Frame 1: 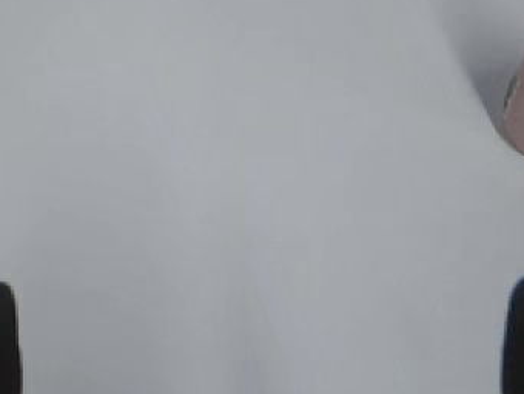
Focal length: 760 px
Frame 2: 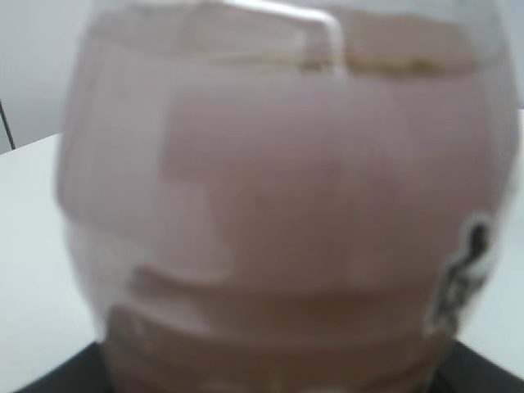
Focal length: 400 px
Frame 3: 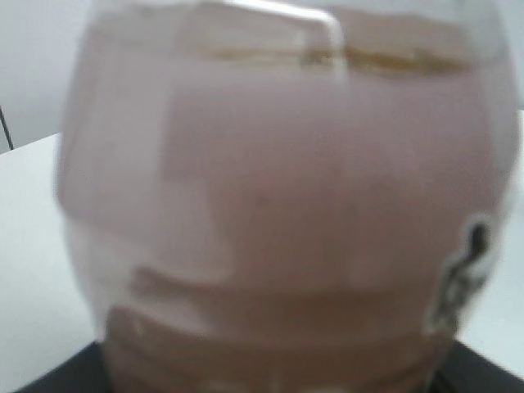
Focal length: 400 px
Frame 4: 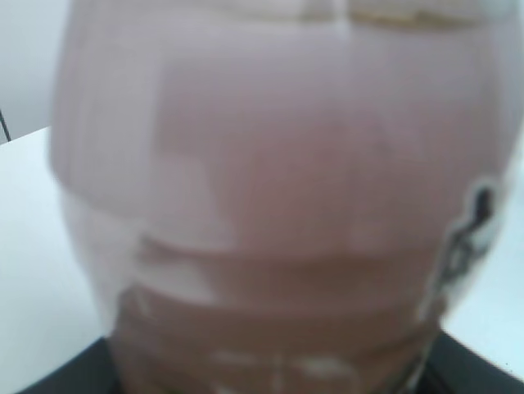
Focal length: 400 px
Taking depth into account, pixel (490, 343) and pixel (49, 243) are 24.7 cm apart.
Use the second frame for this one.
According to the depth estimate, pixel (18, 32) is 39.6 cm from the camera.
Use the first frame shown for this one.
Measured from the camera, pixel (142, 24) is 54.1 cm away.
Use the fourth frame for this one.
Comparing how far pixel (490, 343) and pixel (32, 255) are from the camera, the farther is pixel (32, 255).
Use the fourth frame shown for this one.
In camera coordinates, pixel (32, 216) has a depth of 27.3 cm.
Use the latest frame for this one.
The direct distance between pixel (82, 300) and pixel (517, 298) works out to 22.8 cm.
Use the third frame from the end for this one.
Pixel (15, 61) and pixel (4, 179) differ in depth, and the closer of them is pixel (4, 179).
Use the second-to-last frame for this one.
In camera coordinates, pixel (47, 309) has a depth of 21.6 cm.
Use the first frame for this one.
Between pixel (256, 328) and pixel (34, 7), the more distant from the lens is pixel (34, 7).
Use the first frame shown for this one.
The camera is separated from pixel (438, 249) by 41.6 cm.
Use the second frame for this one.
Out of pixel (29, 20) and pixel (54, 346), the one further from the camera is pixel (29, 20).
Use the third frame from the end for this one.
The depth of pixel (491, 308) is 21.6 cm.
